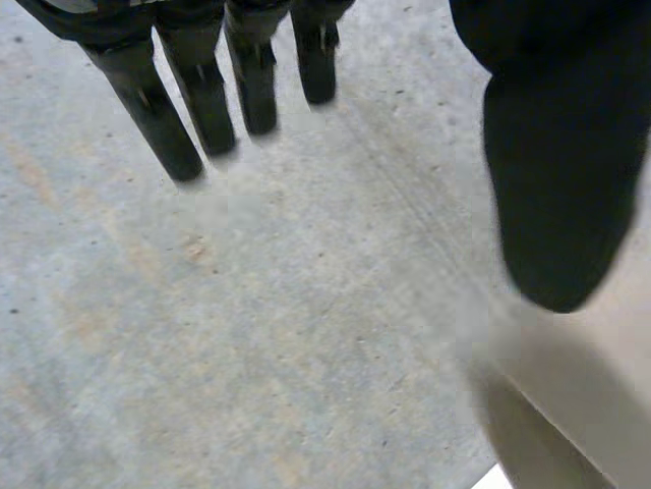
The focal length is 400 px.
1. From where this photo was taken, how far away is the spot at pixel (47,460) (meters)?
0.421 m.
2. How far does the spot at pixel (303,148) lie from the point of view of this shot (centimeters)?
49.5 cm.
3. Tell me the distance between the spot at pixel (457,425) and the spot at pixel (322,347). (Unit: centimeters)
18.2 cm.
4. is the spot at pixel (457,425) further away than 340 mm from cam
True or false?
True.
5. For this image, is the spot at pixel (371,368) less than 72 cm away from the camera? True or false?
True.
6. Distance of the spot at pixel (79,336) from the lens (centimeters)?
44.2 cm.
